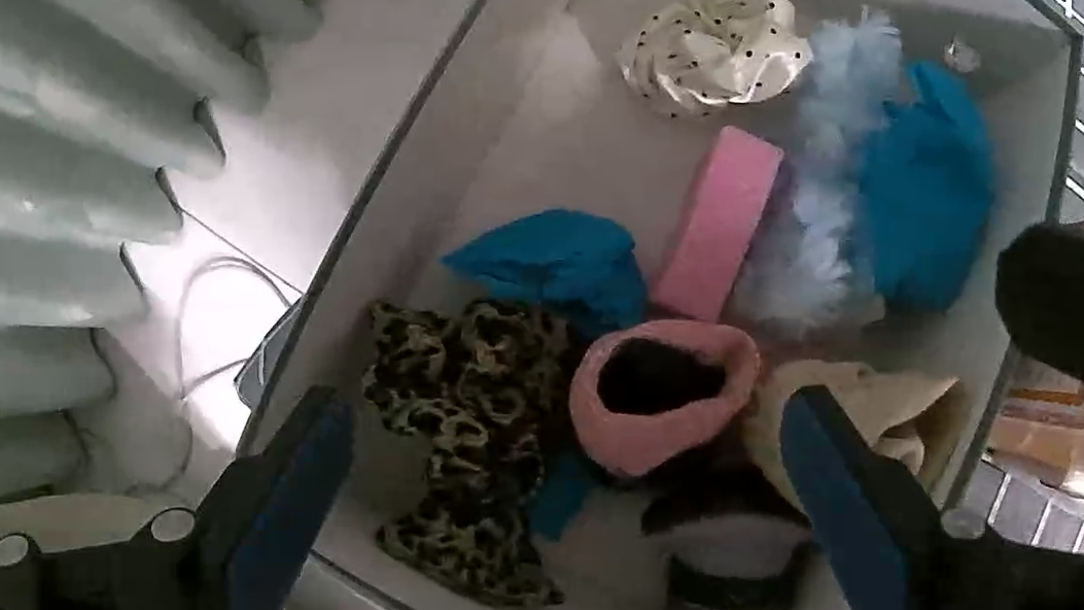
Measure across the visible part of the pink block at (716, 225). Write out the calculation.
Real size ≈ 2.8 cm
Opposite edges: (680, 210), (750, 240)
Apparent size = √((750 - 680)² + (240 - 210)²) = 76 px
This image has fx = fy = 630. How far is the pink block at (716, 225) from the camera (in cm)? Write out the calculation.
Distance = focal length · real size / apparent size = 630 · 2.8 / 76 = 23.2 cm
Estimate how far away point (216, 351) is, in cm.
80.0
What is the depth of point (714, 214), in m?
0.221
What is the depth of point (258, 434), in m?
0.159
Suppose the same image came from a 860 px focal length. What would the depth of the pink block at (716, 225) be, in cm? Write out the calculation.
Distance = focal length · real size / apparent size = 860 · 2.8 / 76 = 31.7 cm
